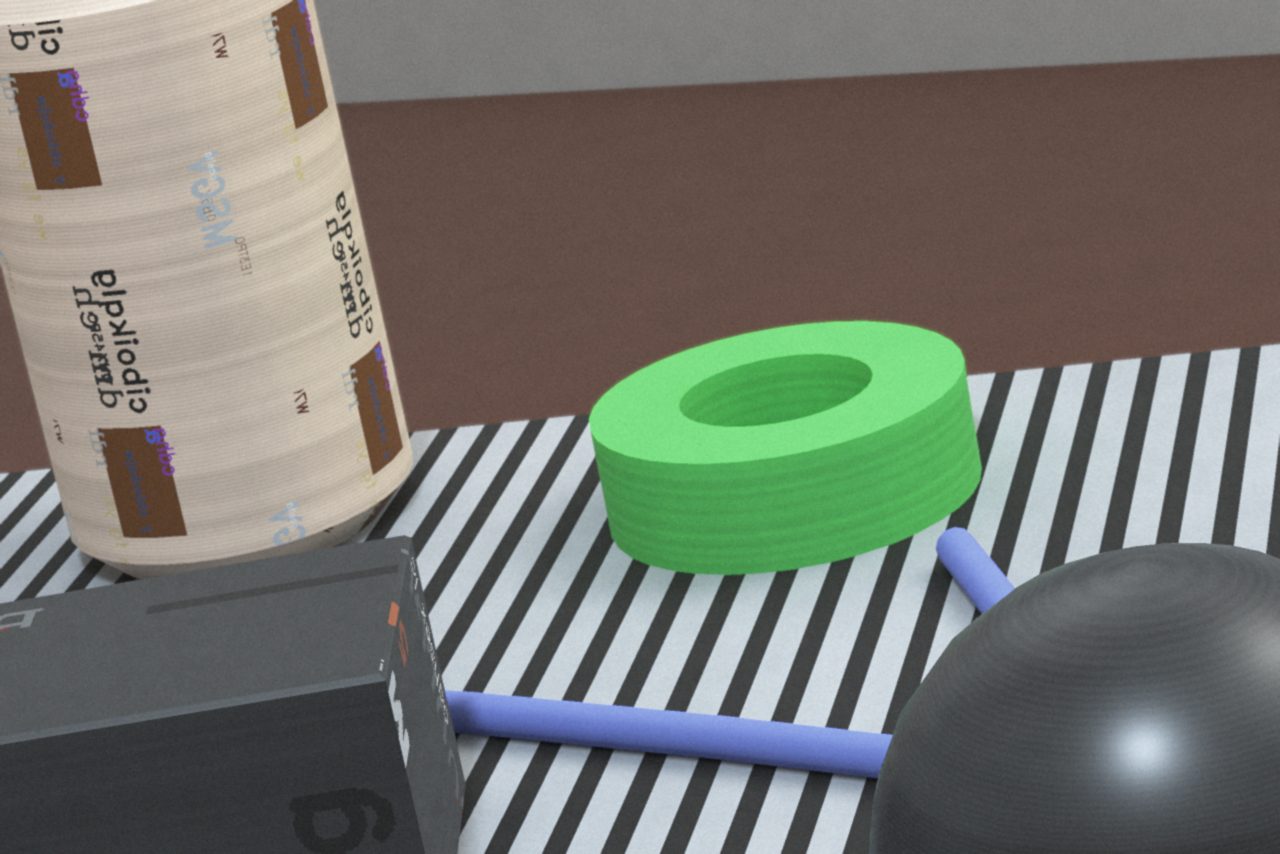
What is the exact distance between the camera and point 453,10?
386.5 cm

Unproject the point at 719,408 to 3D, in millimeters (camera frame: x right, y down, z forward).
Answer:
(13, -3, 610)

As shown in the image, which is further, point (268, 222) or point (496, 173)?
point (496, 173)

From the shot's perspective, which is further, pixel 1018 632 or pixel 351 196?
pixel 351 196

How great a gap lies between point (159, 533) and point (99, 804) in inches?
5.67

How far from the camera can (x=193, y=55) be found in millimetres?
581

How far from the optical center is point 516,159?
3.628 metres

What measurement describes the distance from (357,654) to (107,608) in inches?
1.91

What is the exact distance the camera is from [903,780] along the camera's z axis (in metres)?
0.381

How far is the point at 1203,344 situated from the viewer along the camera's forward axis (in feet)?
9.107

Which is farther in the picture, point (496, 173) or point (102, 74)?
point (496, 173)

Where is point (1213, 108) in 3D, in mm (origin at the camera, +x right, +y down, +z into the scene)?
(525, -291, 3353)

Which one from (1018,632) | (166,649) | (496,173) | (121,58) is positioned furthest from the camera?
(496,173)

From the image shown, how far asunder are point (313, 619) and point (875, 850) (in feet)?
0.387

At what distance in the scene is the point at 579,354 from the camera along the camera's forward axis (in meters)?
3.025

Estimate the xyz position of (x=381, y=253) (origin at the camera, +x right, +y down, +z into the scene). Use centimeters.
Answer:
(-24.0, -16.1, 340.6)

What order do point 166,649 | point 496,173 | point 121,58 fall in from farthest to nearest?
point 496,173 > point 121,58 > point 166,649

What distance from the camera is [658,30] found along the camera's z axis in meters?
3.767

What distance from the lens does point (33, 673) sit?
48.2 cm

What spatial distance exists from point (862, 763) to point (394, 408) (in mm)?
155

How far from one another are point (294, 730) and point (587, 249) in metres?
2.842

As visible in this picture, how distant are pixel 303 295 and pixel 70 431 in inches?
1.82

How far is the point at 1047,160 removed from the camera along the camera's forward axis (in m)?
3.296
